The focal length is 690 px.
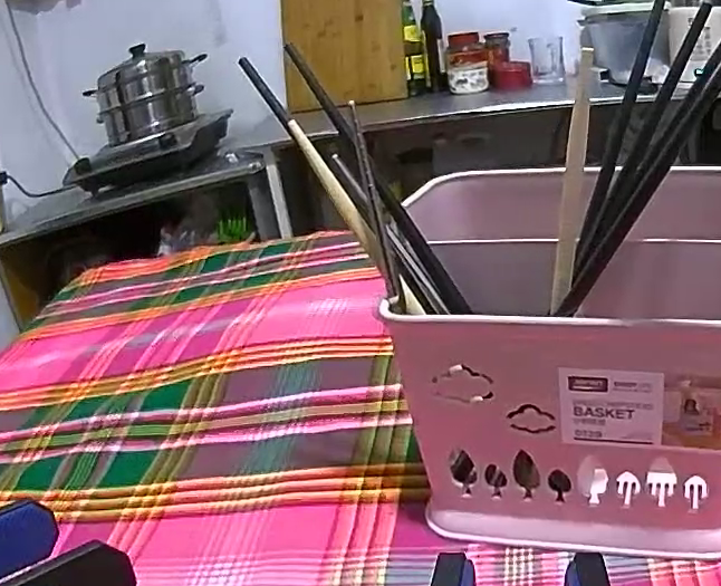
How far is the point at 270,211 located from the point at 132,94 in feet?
1.499

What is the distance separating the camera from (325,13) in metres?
1.641

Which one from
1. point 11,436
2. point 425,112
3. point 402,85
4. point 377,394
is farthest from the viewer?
point 402,85

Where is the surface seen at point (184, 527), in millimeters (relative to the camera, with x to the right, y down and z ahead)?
(-97, 118, 341)

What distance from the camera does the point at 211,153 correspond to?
59.88 inches

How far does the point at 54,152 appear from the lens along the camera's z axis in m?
1.777

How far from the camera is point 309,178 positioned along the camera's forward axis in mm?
1670

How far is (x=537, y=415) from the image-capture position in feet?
0.823

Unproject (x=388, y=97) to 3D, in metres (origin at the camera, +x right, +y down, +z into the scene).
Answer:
(0.055, -0.482, 1.657)

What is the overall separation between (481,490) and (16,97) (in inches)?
68.72

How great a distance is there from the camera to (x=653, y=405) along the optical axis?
0.227 metres

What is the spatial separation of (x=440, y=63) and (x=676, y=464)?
1.549 metres

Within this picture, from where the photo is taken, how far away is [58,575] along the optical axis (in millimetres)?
138

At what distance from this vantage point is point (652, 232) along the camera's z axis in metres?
0.287

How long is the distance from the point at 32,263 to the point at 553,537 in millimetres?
1627

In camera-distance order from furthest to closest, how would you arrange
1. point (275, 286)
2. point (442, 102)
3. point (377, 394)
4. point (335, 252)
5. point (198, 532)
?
point (442, 102) > point (335, 252) > point (275, 286) > point (377, 394) > point (198, 532)

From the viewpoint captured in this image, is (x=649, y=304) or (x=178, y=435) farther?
(x=178, y=435)

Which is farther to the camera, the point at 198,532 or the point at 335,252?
the point at 335,252

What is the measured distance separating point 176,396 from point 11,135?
1.443 meters

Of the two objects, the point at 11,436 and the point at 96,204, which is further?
the point at 96,204

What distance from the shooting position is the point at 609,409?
0.235m

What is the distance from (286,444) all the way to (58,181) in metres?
1.668

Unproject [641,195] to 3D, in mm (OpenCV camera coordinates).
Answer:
(103, -39, 242)
